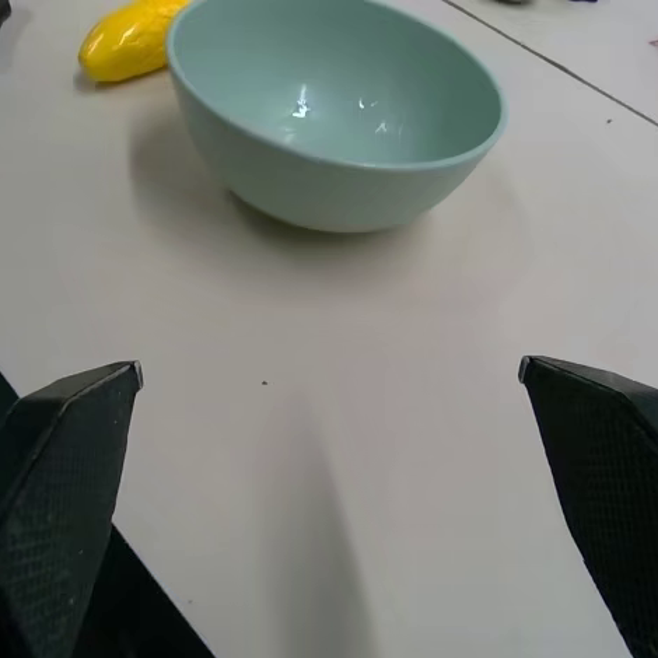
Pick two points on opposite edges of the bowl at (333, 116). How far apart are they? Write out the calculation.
Real span ≈ 12.5 cm
Endpoints: (184, 116), (506, 116)
Span in the image = 506 − 184 = 322 px
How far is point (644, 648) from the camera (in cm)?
6.8
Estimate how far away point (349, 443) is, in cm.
17.8
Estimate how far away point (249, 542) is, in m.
0.154
